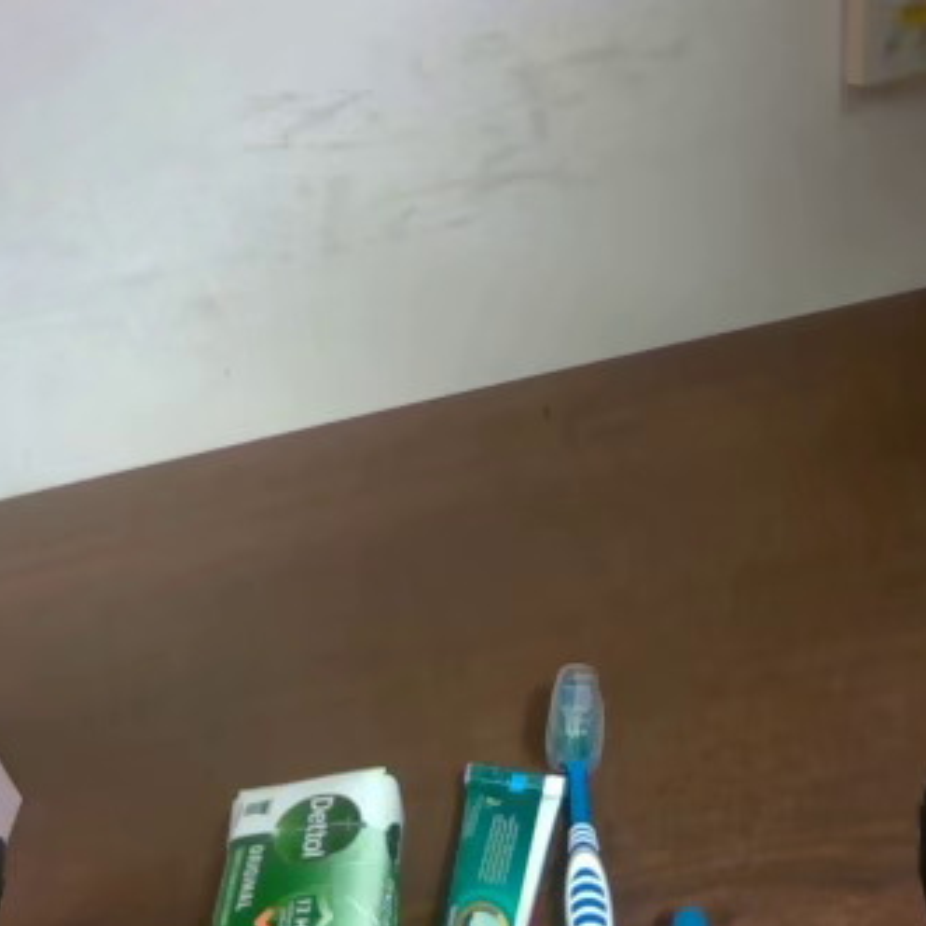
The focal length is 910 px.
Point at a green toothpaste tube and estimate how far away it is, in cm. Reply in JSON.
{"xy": [507, 821], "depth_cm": 29.0}
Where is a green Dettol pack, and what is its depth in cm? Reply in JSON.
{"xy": [306, 899], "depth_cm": 25.6}
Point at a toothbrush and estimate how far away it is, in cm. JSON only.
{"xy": [574, 717], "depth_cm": 31.1}
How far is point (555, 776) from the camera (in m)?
0.306
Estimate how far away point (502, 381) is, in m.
0.629
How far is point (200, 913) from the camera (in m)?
0.299
